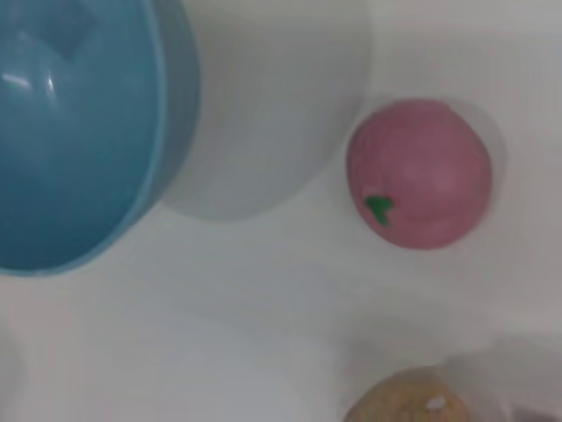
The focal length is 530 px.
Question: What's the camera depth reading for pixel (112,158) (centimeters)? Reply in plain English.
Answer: In this image, the depth of pixel (112,158) is roughly 26.6 centimeters.

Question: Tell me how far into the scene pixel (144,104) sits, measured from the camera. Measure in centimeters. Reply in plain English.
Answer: From where the picture was taken, pixel (144,104) is about 26.6 centimeters away.

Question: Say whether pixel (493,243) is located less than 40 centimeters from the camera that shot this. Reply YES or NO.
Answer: YES

